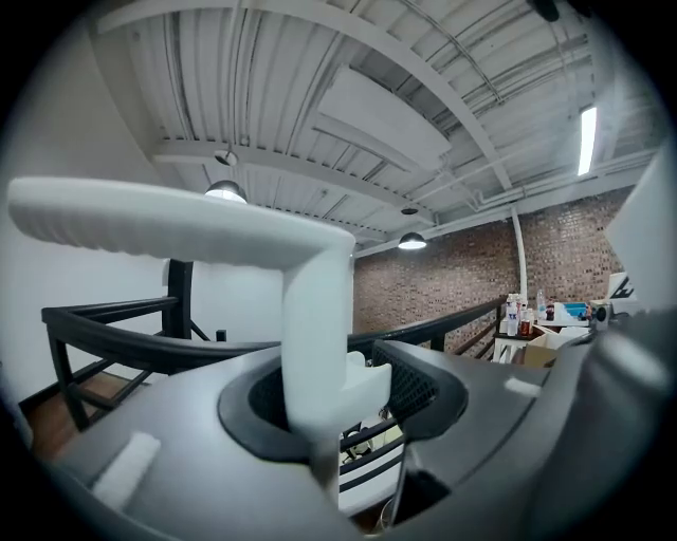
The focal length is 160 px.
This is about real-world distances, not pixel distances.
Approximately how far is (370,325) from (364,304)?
2.857 feet

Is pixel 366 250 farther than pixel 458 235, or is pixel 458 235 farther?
pixel 366 250

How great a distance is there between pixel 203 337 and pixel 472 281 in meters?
4.65

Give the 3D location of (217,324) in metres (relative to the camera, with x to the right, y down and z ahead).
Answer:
(-3.876, 1.902, 4.168)

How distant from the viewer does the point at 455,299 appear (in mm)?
3116

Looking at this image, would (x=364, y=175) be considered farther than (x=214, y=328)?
No

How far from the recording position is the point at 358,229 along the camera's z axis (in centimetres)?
490.1

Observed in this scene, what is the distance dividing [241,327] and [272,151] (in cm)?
501.0

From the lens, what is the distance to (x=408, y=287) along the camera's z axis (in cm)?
436.5

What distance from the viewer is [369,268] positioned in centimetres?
604.2

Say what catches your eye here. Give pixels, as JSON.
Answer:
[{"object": "white stem", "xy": [316, 328]}]

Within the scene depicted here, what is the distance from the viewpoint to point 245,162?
1777mm

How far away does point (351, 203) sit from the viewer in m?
3.55

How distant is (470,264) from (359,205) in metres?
2.86

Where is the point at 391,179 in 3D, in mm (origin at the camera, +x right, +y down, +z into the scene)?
(947, -1563, 2605)

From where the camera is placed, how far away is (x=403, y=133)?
132.7 cm

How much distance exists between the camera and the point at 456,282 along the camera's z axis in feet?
10.31

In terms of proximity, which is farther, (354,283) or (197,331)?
(354,283)
